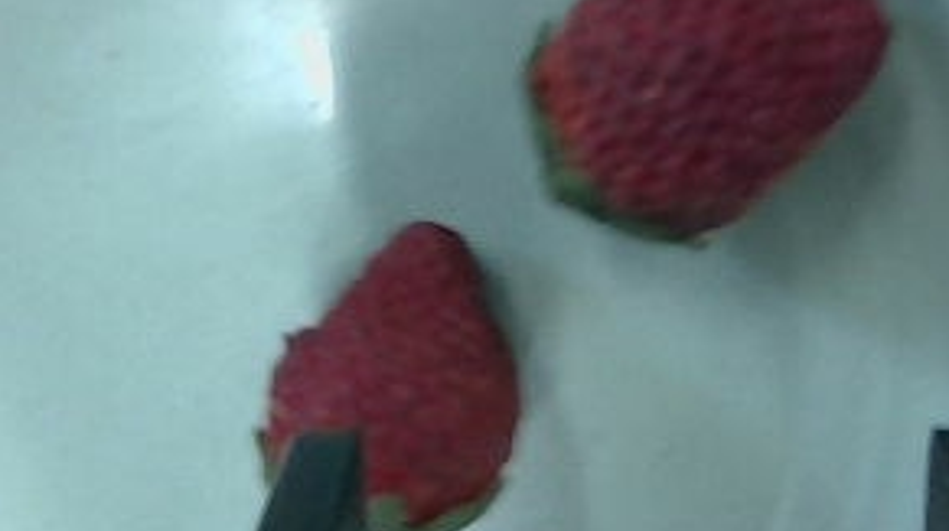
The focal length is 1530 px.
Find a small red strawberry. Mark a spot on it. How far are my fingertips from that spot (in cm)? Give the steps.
Where the fingertips would meet: at (648, 513), depth ~ 15.9 cm
Small red strawberry: at (406, 363), depth ~ 17.0 cm
Forward = object depth - fingertip depth = 17.0 - 15.9 = 1.1 cm
Right of the fingertips ~ -2.6 cm
Down from the fingertips ~ -1.4 cm
Distance = sqrt(forward**2 + right**2 + down**2) = sqrt(1.1**2 + (-2.6)**2 + (-1.4)**2) = 3.2 cm
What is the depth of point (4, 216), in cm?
19.0
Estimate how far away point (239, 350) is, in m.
0.195
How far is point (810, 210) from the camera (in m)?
0.181
